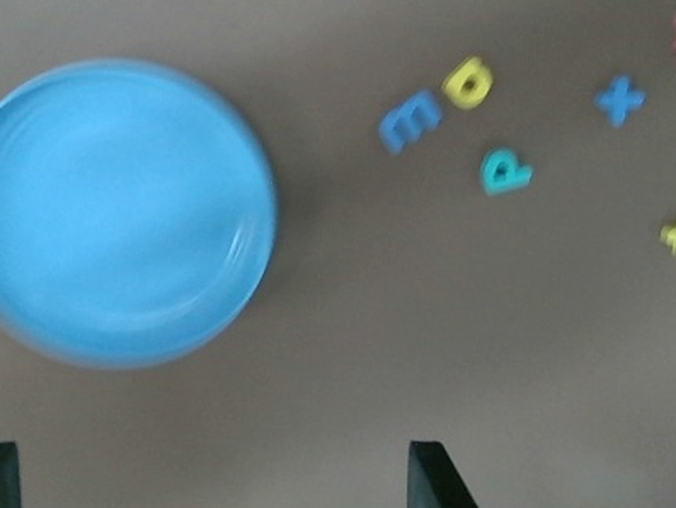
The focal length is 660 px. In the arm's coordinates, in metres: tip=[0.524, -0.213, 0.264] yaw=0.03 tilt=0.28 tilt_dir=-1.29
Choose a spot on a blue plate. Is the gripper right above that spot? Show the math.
Blue plate: at (109, 207)
Spot straight below the gripper: (209, 157)
Gap right in the picture: about -0.066 m
Gap up in the picture: about -0.031 m
Picture right, in the arm's axes = (cos(yaw), sin(yaw)) = (cos(0.03), sin(0.03)) = (1.000, 0.030)
Picture up, in the arm's axes = (-sin(yaw), cos(yaw)) = (-0.030, 1.000)
Move = gap right * picture right + gap up * picture up = -0.066 * (1.000, 0.030) + (-0.031) * (-0.030, 1.000) = (-0.065, -0.033) m
Target = tip + move = (0.524, -0.213) + (-0.065, -0.033) = (0.459, -0.246) m
Distance to move = sqrt((-0.065)^2 + (-0.033)^2) = 0.073 m
Lined up (within 0.02 m)? 0.073 >= 0.02, so no
